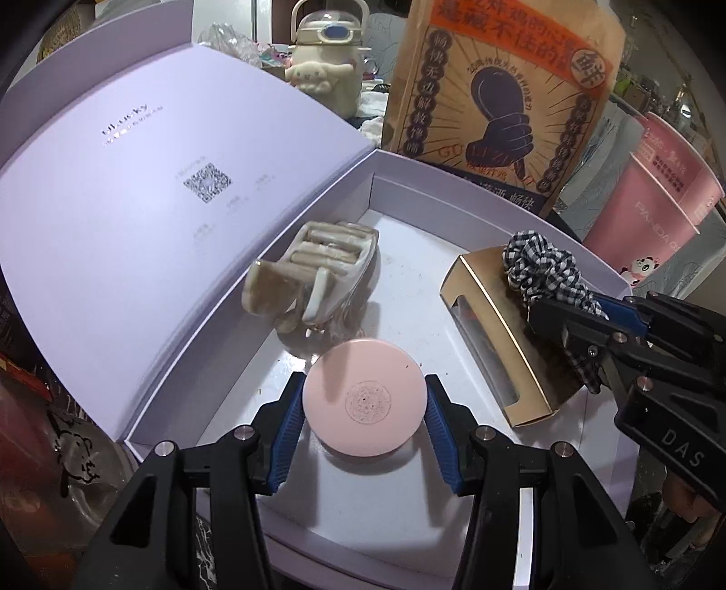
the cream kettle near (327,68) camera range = 225mm
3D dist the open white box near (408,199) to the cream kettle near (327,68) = 204mm
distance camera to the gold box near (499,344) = 133mm
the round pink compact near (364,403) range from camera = 101mm
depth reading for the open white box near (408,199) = 194mm
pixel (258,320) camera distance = 135mm
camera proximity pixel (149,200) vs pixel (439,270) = pixel (149,200)
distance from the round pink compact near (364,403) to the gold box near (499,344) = 80mm
